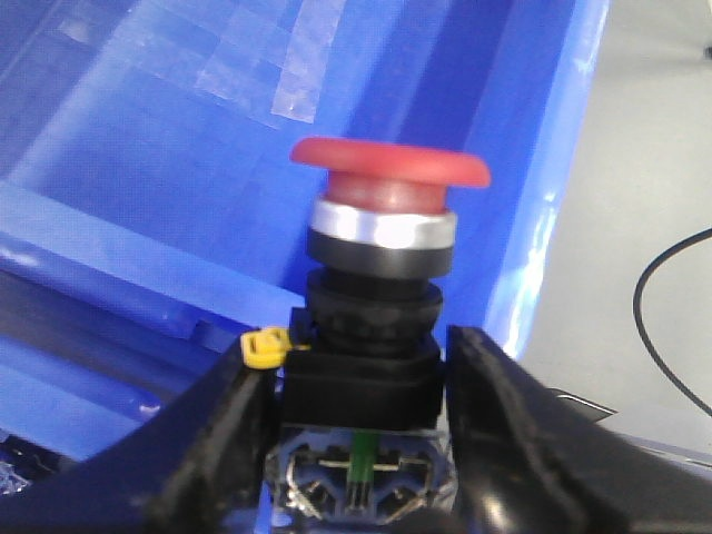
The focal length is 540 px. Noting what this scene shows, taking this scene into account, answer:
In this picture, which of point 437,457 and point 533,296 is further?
point 533,296

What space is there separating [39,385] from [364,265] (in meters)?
0.117

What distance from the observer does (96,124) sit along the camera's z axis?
0.354m

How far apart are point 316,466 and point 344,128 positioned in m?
0.311

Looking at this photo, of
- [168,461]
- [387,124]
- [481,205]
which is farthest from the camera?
[387,124]

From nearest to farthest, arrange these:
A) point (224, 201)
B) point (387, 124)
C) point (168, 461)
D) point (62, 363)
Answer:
point (168, 461) < point (62, 363) < point (224, 201) < point (387, 124)

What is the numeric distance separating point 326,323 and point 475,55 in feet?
1.232

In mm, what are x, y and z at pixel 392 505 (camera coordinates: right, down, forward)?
(7, 50, 104)

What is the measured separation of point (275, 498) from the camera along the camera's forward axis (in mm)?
104

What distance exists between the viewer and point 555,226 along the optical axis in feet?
0.665

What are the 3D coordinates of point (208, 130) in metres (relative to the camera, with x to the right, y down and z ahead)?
(-0.099, -0.075, 0.367)

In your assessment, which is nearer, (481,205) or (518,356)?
(518,356)

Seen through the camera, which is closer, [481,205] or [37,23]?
[481,205]

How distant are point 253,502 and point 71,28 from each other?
1.235 feet

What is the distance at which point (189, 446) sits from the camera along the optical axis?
72 millimetres

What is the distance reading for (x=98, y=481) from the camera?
0.063m

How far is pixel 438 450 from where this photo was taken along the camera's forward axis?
0.345 feet

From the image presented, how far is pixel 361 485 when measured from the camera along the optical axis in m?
0.103

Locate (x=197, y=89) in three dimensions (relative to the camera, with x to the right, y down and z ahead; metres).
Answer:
(-0.109, -0.105, 0.375)

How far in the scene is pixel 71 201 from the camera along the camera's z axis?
0.335 m

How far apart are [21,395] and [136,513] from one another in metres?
0.124

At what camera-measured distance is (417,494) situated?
0.342 feet

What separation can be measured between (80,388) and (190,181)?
0.677 feet
